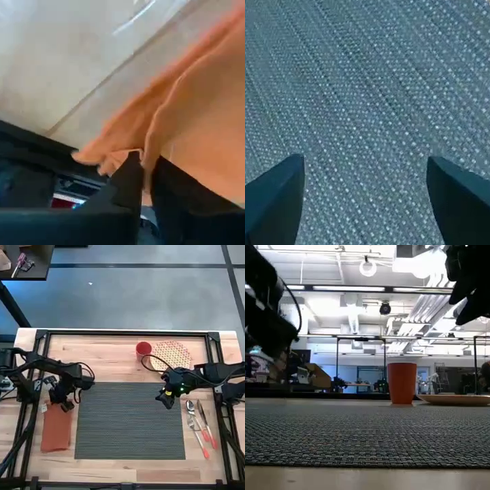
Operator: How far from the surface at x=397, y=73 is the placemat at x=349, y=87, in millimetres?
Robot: My estimate is 47 mm.
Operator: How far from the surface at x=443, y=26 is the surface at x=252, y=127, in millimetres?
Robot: My estimate is 218 mm.
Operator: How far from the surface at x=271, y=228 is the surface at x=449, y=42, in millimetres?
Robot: My estimate is 235 mm.
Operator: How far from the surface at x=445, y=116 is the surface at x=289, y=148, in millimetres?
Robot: My estimate is 153 mm.
